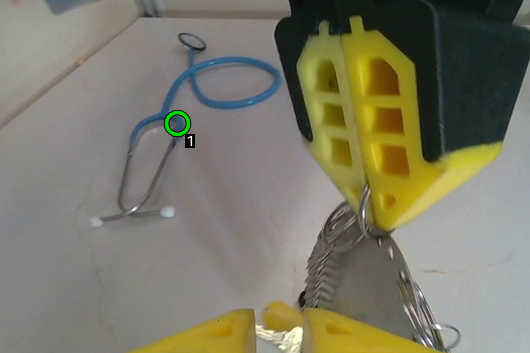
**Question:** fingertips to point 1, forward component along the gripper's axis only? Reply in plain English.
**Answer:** The along-axis distance from the fingertips to point 1 works out to 16.0 inches.

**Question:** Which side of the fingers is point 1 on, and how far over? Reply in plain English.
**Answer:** Compared with the fingertips, point 1 sits off to the side by 4.8 inches left.

